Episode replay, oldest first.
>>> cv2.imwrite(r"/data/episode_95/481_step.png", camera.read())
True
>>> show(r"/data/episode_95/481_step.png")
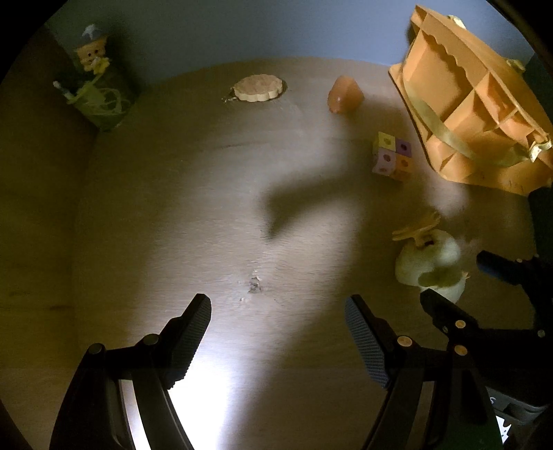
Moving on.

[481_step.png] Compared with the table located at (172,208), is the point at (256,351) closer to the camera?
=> yes
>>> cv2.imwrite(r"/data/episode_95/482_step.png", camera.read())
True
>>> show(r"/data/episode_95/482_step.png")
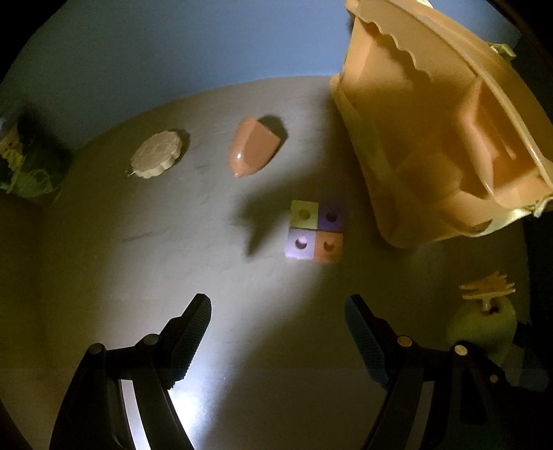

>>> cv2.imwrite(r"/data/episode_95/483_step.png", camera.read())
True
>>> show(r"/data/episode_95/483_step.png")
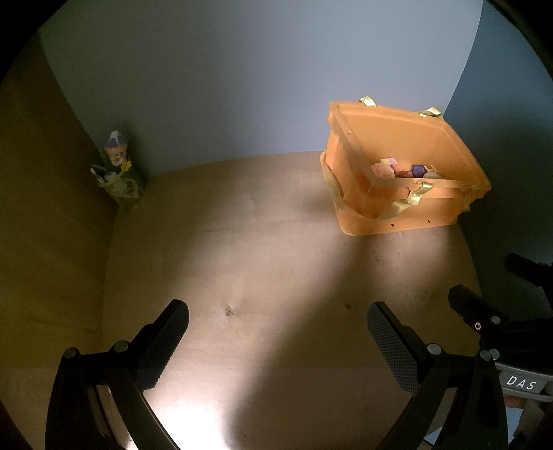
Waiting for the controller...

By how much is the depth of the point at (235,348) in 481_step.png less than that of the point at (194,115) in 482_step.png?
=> 0.041 meters
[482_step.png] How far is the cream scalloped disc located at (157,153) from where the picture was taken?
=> 0.192 meters
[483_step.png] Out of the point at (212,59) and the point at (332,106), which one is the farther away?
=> the point at (332,106)
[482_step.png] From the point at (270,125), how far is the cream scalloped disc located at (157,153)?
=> 0.127 meters
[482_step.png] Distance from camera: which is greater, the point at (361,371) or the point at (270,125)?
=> the point at (270,125)
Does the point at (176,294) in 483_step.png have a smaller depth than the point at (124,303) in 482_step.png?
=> no
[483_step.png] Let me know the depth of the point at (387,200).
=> 0.248 meters
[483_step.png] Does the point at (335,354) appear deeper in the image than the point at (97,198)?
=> no
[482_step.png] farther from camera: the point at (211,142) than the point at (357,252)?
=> yes
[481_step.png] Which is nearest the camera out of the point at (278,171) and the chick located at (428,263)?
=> the chick located at (428,263)
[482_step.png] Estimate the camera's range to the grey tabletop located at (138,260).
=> 0.188 meters
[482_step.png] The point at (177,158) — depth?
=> 0.205 meters
